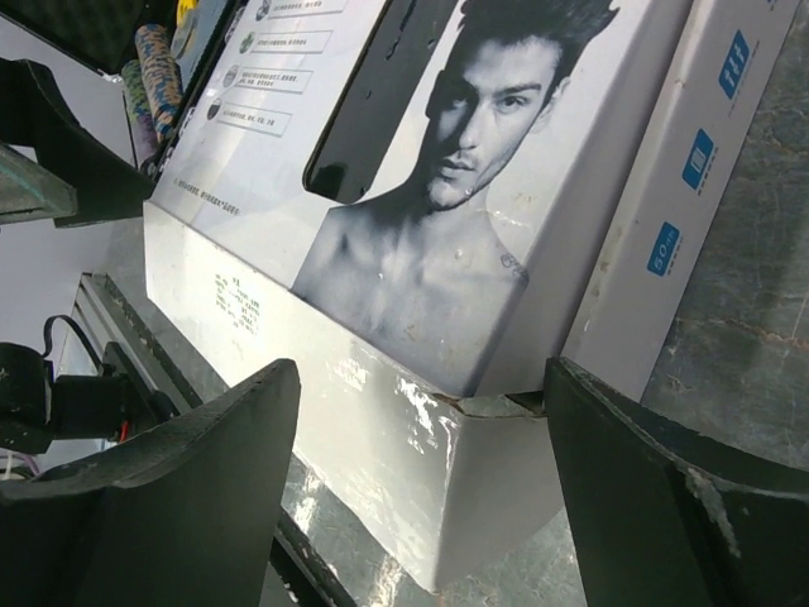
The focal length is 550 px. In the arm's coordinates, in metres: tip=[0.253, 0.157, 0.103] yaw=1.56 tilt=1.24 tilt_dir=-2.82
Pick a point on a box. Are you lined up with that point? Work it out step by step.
Box: pixel (426, 448)
Where the gripper would land if lowered vertically: (421, 368)
Error right in the image: about 0.000 m
Error up in the image: about -0.021 m
Image right, in the arm's axes = (cos(yaw), sin(yaw)) = (cos(1.56), sin(1.56)) = (0.011, 1.000)
Image up, in the arm's axes = (-sin(yaw), cos(yaw)) = (-1.000, 0.011)
Move = error right * image right + error up * image up = 0.000 * (0.011, 1.000) + (-0.021) * (-1.000, 0.011) = (0.021, 0.000) m
New position = tip + move = (0.253, 0.157) + (0.021, 0.000) = (0.274, 0.157) m
Length of the move = sqrt(0.021^2 + 0.000^2) = 0.021 m
Lined up (within 0.02 m)? 0.021 >= 0.02, so no
